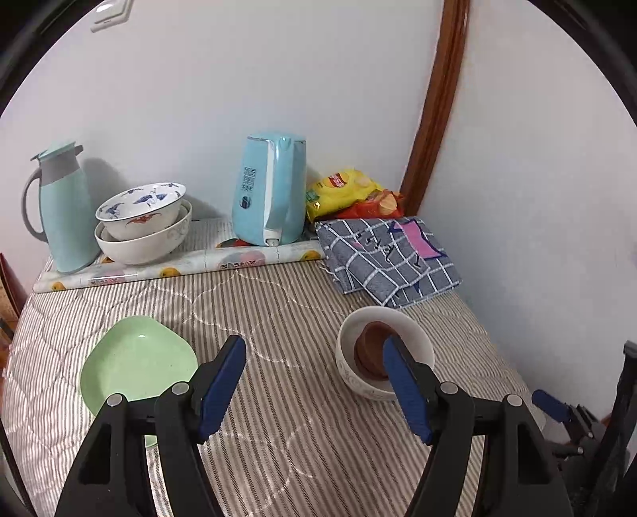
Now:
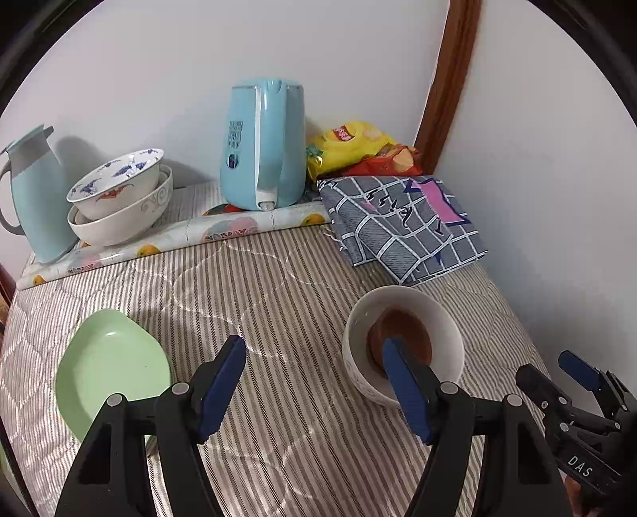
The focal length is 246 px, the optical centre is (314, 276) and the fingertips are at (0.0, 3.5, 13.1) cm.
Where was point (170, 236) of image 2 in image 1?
[190, 261]
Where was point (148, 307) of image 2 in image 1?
[171, 319]
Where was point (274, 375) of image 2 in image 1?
[280, 375]
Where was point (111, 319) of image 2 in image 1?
[142, 324]
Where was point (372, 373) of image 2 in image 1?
[362, 376]
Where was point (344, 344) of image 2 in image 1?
[337, 353]
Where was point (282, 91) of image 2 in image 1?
[291, 147]
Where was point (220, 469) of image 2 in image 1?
[233, 453]
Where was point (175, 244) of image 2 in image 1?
[194, 269]
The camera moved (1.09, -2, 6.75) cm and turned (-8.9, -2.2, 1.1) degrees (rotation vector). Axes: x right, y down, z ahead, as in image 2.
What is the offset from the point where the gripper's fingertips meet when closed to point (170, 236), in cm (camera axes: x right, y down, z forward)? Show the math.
In image 1: (190, 261)
Lens distortion: too large to triangulate
Estimated depth ≈ 29.1 cm
Right of the camera ≈ -19.7 cm
Down from the camera ≈ -5.6 cm
Offset = (right, down, depth) − fingertips = (-19.7, -5.6, 29.1) − (0.0, 3.5, 13.1) = (-19.7, -9.1, 16.0) cm
Is that point where the fingertips would close? no
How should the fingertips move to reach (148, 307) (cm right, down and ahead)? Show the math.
In image 1: (171, 319)
Lens distortion: too large to triangulate
Estimated depth ≈ 24.3 cm
Right of the camera ≈ -19.9 cm
Down from the camera ≈ 3.7 cm
Offset = (right, down, depth) − fingertips = (-19.9, 3.7, 24.3) − (0.0, 3.5, 13.1) = (-19.9, 0.2, 11.2) cm
Is that point where the fingertips would close? no
